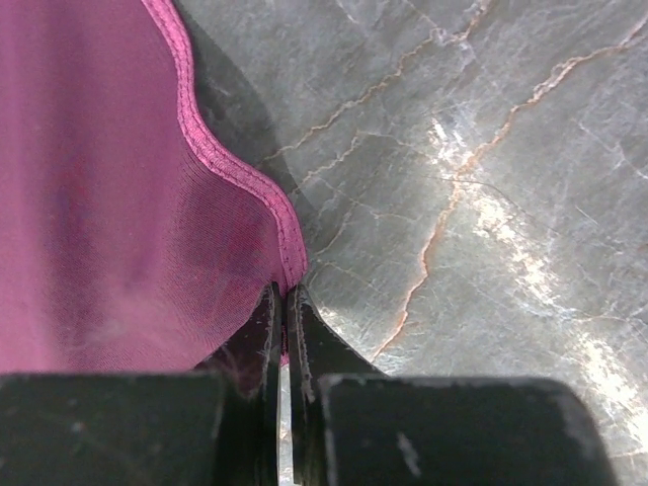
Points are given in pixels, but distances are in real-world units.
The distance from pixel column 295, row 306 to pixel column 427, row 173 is 2 inches.
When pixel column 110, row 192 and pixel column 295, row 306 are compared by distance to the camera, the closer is pixel column 295, row 306.
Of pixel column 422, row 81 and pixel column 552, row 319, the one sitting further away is pixel column 552, row 319.
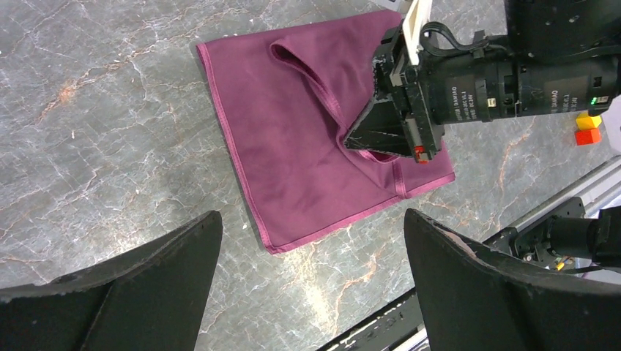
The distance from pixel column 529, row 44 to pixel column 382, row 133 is 6 inches.
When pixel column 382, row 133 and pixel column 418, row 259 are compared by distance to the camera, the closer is pixel column 418, row 259.
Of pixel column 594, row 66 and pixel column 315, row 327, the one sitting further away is pixel column 315, row 327.
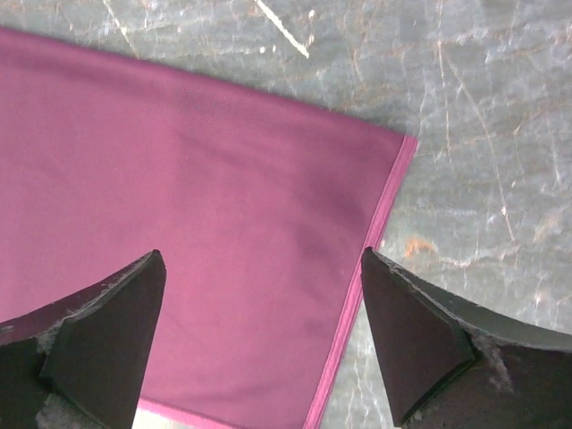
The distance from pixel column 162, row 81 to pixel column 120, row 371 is 8 inches.
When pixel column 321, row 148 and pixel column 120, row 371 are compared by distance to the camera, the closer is pixel column 120, row 371.
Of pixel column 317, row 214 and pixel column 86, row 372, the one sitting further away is pixel column 317, row 214.
